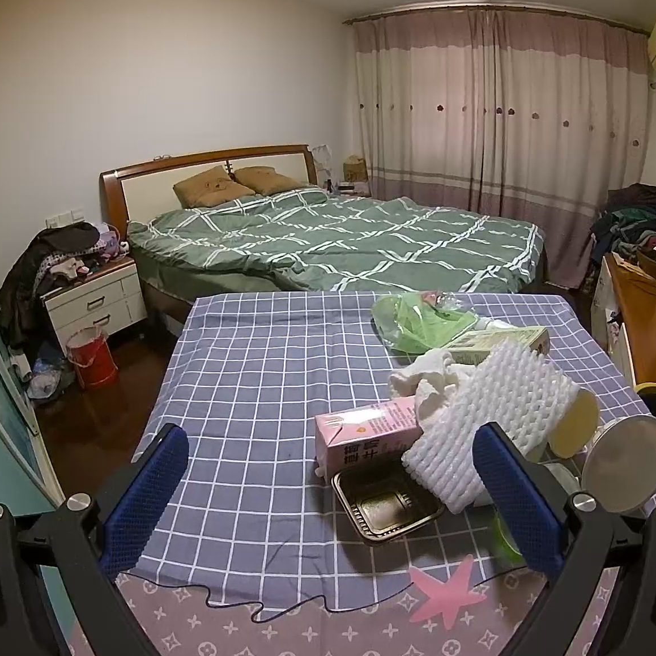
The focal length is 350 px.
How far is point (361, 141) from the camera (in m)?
3.223
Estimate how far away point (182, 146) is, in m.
2.072
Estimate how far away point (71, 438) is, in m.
1.229
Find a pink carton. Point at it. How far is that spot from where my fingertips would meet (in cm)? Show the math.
Where the fingertips would meet: at (323, 423), depth ≈ 13.1 cm
Pink carton: at (355, 435), depth ≈ 25.7 cm
Forward = object depth - fingertip depth = 25.7 - 13.1 = 12.6 cm
Right of the fingertips ≈ 2.4 cm
Down from the fingertips ≈ 4.4 cm
Total distance = √(forward² + right² + down²) = √(12.6² + 2.4² + 4.4²) = 13.6 cm
